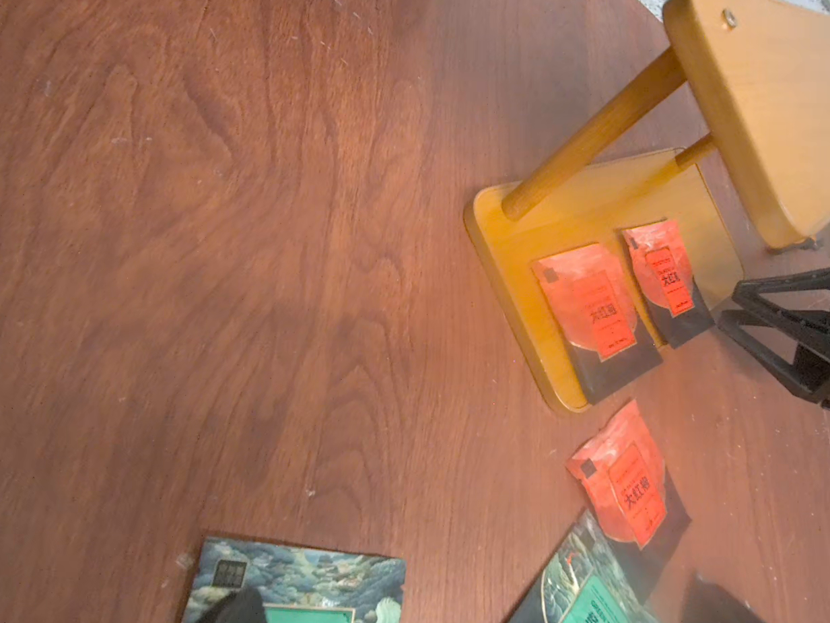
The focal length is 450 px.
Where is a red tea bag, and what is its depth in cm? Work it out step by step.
Location: (583, 277)
Edge pixels: (571, 251), (625, 383)
Size in the image = sqrt((625 - 571)^2 + (383 - 251)^2) = 143 px
Actual size: about 8.8 cm
Distance = focal length * actual size / size in the image = 450 * 8.8 / 143 = 27.7 cm
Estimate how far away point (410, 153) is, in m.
0.261
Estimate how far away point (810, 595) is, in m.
0.375
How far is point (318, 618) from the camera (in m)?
0.171
